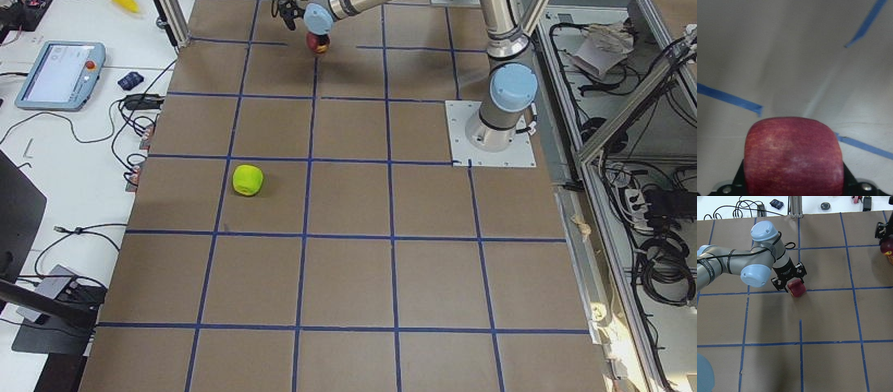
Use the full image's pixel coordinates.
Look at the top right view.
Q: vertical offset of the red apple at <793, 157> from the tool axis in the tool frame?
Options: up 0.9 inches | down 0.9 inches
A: up 0.9 inches
